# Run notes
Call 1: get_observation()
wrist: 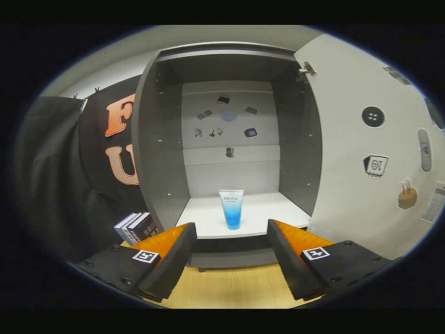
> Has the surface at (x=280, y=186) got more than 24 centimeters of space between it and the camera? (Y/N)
Y.
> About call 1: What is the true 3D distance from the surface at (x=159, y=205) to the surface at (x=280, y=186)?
~48.1 centimeters.
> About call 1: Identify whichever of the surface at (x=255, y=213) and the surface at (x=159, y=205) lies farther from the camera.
The surface at (x=255, y=213).
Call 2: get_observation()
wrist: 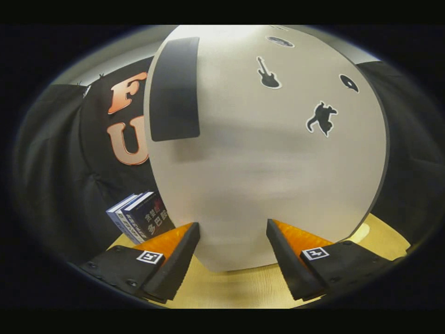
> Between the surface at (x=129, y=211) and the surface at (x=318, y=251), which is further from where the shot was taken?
The surface at (x=129, y=211).
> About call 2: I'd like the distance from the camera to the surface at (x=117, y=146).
~72.3 centimeters.
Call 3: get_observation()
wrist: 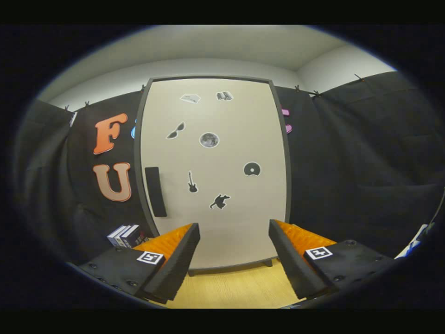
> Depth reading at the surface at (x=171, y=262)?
~7.5 centimeters.
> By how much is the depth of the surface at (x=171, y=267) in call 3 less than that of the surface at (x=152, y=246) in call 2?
2.6 centimeters.
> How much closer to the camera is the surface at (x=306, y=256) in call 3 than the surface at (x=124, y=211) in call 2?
26.8 centimeters.
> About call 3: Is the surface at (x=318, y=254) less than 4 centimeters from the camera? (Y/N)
N.
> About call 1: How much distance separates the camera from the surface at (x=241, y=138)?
~57.9 centimeters.
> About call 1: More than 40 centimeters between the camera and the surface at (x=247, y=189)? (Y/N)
Y.
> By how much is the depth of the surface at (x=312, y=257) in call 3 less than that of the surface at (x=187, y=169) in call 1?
53.1 centimeters.
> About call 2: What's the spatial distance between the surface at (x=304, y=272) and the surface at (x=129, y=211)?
~41.4 centimeters.
